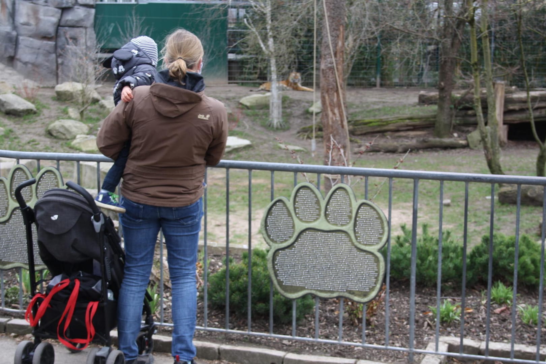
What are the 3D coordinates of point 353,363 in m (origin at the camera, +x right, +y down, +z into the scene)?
(0.50, 1.12, 3.73)

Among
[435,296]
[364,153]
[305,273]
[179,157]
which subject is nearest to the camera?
[179,157]

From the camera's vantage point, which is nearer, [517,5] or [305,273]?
[305,273]

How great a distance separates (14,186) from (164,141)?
1.62 metres

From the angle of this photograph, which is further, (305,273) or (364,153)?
(364,153)

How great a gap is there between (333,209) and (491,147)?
771cm

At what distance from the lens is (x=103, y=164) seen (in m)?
9.48

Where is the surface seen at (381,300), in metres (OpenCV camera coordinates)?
(0.83, 0.90, 4.61)

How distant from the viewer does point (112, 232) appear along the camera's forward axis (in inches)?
130

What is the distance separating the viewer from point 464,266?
3668 millimetres

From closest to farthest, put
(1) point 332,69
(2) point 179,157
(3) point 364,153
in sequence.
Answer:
(2) point 179,157
(1) point 332,69
(3) point 364,153

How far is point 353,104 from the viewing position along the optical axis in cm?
1939

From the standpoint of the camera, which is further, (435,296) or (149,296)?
(435,296)

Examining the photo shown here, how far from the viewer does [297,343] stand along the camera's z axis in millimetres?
4086

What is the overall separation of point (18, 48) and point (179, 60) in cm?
1962

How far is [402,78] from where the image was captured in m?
21.8

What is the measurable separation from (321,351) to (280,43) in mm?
13113

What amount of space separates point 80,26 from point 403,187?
1417cm

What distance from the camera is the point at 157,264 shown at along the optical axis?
515cm

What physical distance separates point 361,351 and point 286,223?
3.28 feet

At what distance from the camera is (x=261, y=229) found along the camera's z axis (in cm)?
393

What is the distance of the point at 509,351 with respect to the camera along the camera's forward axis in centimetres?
390

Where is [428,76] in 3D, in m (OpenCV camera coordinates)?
(5.52, -3.75, 21.47)
